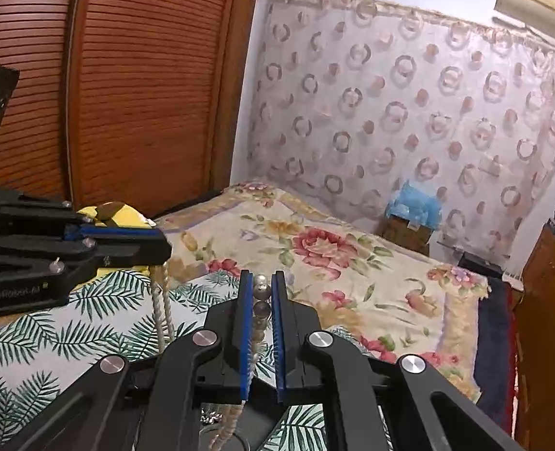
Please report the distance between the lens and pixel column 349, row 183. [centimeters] 209.3 centimeters
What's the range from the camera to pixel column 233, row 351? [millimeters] 79 millimeters
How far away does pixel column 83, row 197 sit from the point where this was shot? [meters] 0.860 meters
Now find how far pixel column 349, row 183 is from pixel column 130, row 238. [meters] 2.062 meters
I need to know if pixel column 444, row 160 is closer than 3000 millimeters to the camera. Yes
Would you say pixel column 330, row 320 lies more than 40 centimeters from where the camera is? Yes
